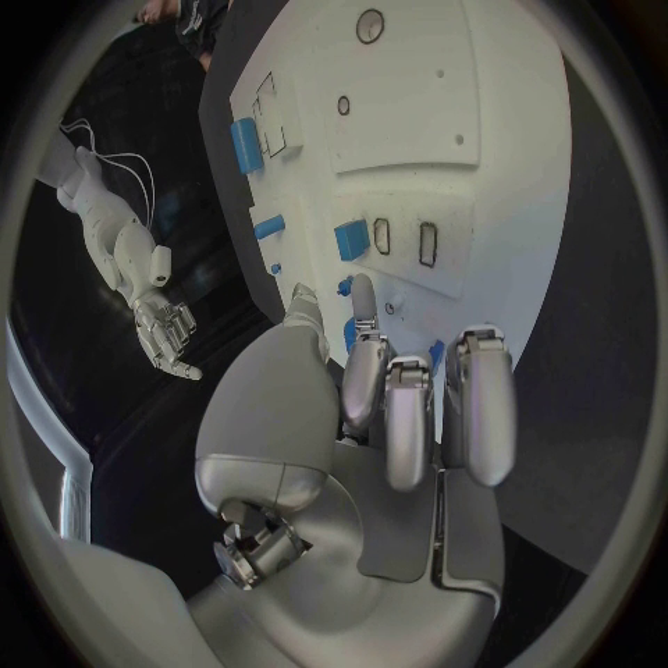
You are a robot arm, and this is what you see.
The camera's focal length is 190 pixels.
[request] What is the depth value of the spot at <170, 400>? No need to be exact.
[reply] approximately 72cm
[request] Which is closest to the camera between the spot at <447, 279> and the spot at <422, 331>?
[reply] the spot at <447, 279>
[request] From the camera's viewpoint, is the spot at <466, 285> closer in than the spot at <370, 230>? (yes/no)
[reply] yes
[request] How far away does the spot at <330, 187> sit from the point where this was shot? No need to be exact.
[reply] approximately 14cm
